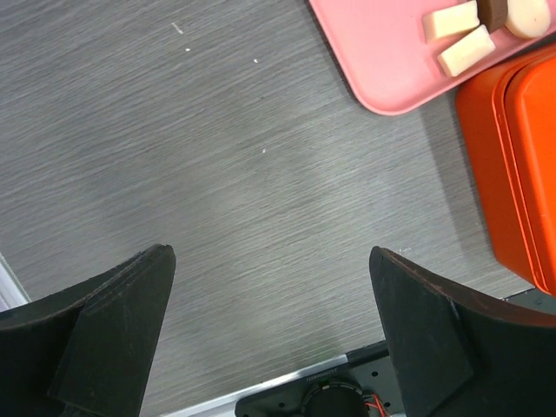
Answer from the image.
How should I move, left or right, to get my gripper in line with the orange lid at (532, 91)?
Right.
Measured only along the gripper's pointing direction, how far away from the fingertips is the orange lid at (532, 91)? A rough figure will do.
Approx. 4 inches.
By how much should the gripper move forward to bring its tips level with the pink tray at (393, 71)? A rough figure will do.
Approx. 7 inches.
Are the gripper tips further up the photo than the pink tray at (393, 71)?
No.
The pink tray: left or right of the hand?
Right.
